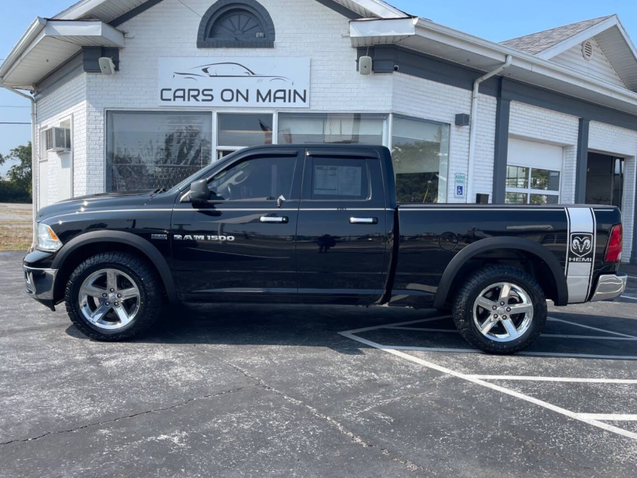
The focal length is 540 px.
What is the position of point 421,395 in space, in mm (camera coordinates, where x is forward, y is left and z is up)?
(4082, -774, -1181)

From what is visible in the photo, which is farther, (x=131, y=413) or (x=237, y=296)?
(x=237, y=296)

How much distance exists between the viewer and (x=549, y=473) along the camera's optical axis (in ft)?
9.81

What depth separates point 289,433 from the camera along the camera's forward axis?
3.39 m

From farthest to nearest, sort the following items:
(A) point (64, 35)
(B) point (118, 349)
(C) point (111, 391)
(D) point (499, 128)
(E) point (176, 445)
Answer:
1. (D) point (499, 128)
2. (A) point (64, 35)
3. (B) point (118, 349)
4. (C) point (111, 391)
5. (E) point (176, 445)

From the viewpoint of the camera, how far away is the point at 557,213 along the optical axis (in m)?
5.23

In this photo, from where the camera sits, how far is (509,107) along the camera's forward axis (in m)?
11.4

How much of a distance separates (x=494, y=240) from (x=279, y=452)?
3.02m

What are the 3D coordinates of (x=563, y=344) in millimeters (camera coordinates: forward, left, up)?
(5763, -2621, -1129)

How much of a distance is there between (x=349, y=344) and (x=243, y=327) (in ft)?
4.24

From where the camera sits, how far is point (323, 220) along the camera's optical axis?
17.2ft

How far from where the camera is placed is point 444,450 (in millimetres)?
3225

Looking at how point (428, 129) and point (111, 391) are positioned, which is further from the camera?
point (428, 129)

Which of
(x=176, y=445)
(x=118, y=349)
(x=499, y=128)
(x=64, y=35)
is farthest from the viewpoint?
(x=499, y=128)

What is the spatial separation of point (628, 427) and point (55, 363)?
4481 mm

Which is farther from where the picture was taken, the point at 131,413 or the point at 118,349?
the point at 118,349

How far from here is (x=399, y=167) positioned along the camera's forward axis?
9.82 m

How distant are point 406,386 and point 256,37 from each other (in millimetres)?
7489

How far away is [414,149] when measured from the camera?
32.8ft

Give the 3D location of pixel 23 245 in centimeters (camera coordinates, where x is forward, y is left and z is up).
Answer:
(1516, 819, -19)

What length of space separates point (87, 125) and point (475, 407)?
28.4 ft

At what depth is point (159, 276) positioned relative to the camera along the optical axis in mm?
5362

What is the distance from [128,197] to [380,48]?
5.63 metres
